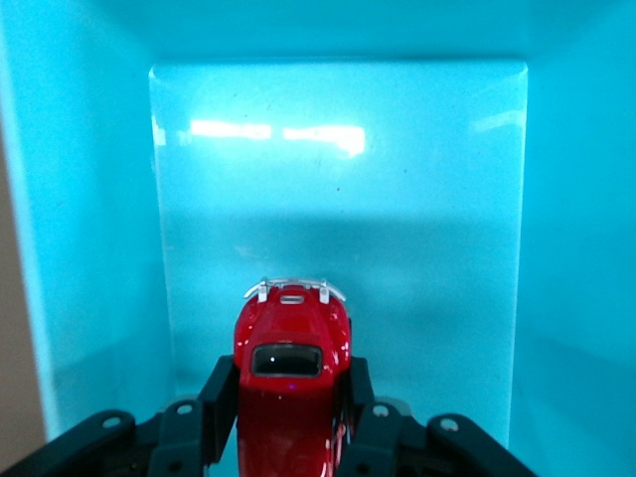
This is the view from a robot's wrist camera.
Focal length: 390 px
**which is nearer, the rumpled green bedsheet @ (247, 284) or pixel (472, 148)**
I can't answer that: there isn't a rumpled green bedsheet in the photo.

**From this vantage point, how far off is the blue box floor @ (398, 229)?**
23.5 cm, roughly.

**How far back from the lens is pixel (190, 124)?**
22.1 cm from the camera.

**Is there a glossy red beetle toy in view?**
yes

